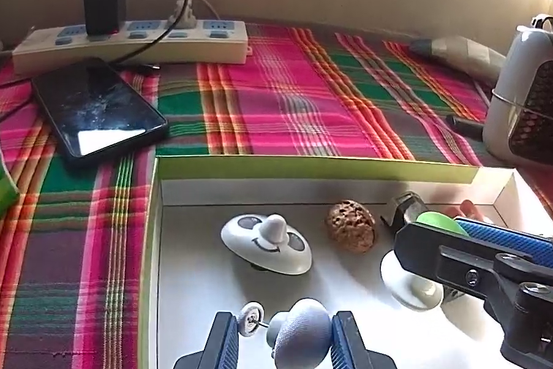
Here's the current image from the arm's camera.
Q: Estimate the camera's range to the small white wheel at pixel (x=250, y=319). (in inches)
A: The depth is 4.9 in.
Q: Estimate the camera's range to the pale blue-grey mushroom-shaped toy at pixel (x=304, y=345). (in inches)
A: The depth is 4.3 in.
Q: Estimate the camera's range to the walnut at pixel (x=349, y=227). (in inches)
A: The depth is 7.5 in.
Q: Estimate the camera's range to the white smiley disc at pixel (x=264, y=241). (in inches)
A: The depth is 6.8 in.
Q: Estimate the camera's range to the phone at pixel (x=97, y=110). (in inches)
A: The depth is 9.9 in.
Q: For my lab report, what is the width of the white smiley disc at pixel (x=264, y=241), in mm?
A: I'd estimate 26 mm.
